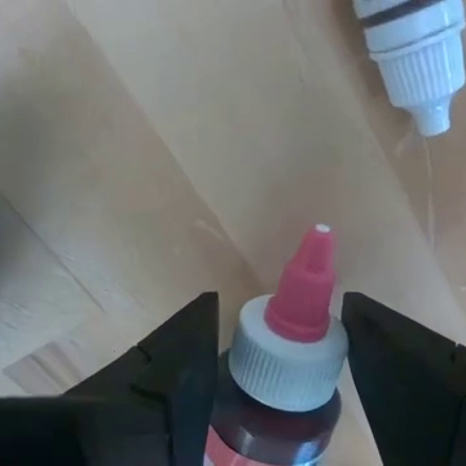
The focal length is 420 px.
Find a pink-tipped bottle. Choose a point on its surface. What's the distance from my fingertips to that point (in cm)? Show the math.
Where the fingertips would meet: pixel (281, 307), depth ≈ 10.9 cm
Pink-tipped bottle: pixel (275, 416), depth ≈ 9.2 cm
Ahead = object depth - fingertip depth = 9.2 - 10.9 = -1.7 cm
Right of the fingertips ≈ -0.3 cm
Down from the fingertips ≈ 2.1 cm
Total distance = √(ahead² + right² + down²) = √((-1.7)² + (-0.3)² + 2.1²) = 2.7 cm
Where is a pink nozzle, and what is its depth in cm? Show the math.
Location: (298, 319)
Opposite edges: (288, 338), (333, 238)
Apparent span = √((333 - 288)² + (338 - 238)²) = 110 px
Real span ≈ 2.4 cm
Depth = focal length × real span / apparent span = 420 × 2.4 / 110 = 9.2 cm
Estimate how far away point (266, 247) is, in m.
0.112
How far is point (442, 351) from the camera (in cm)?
7.1
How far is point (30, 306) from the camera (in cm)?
12.3
